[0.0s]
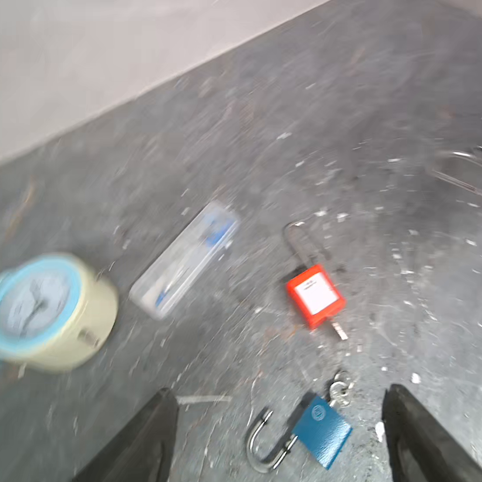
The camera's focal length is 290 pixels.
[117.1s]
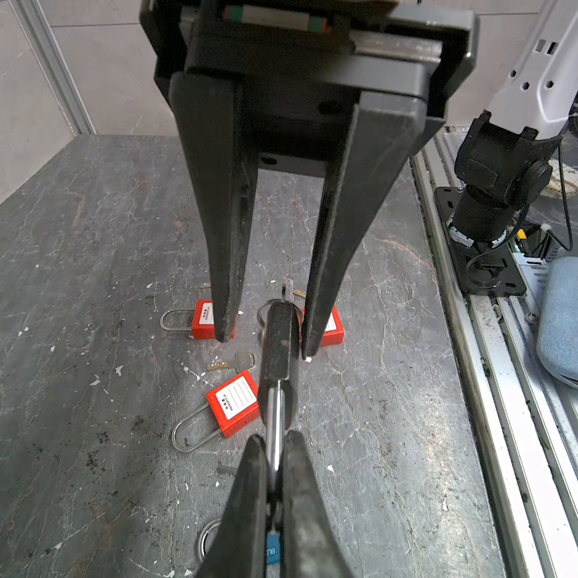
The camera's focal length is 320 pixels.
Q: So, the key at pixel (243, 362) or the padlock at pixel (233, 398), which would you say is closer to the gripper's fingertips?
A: The padlock
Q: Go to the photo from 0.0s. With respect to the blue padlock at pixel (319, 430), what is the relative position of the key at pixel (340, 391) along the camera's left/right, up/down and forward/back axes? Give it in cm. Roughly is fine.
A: 2 centimeters right, then 2 centimeters up, then 2 centimeters forward
